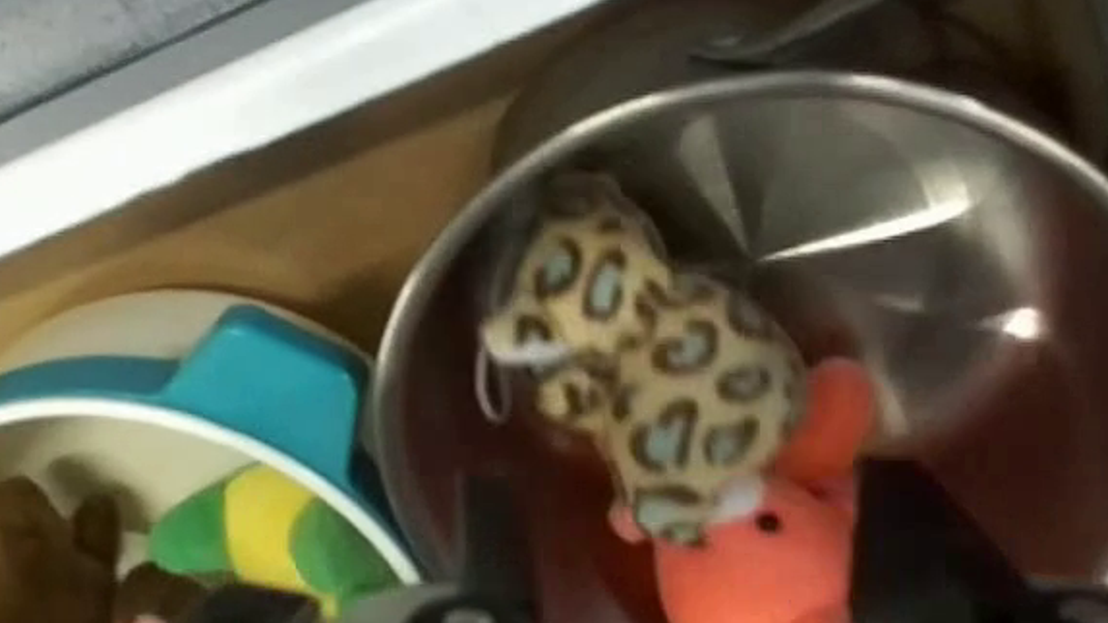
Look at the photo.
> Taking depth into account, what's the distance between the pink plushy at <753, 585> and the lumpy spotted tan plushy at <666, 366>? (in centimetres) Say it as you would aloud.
Four centimetres
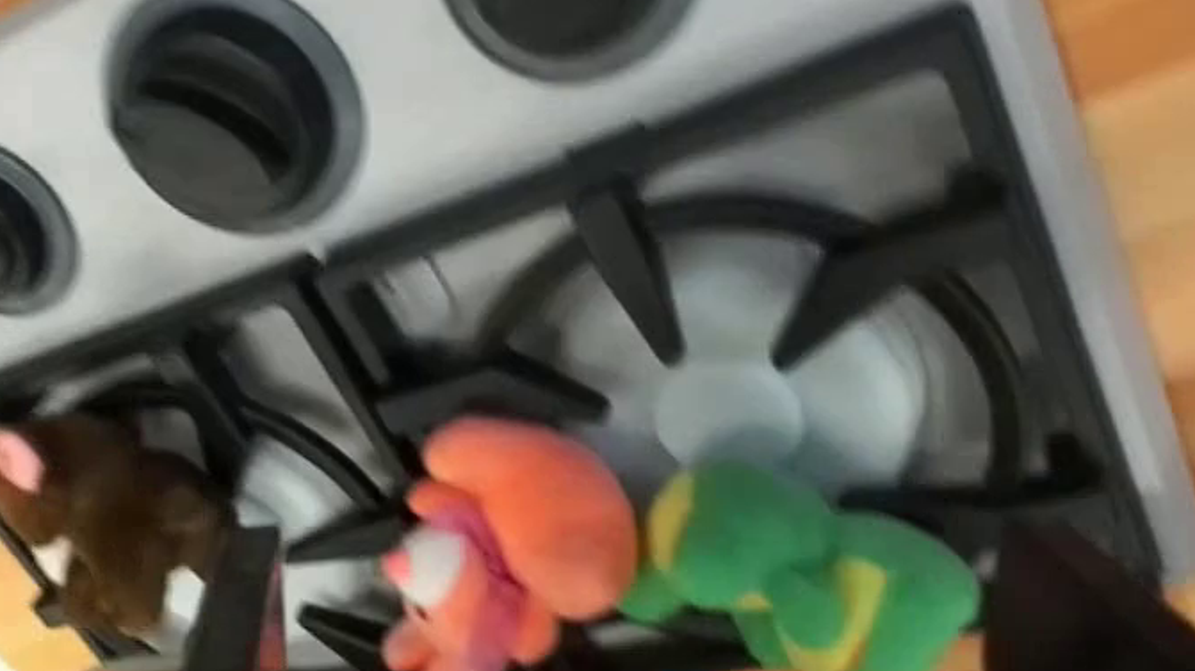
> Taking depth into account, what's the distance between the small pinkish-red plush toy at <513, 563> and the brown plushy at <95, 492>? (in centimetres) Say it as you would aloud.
Ten centimetres
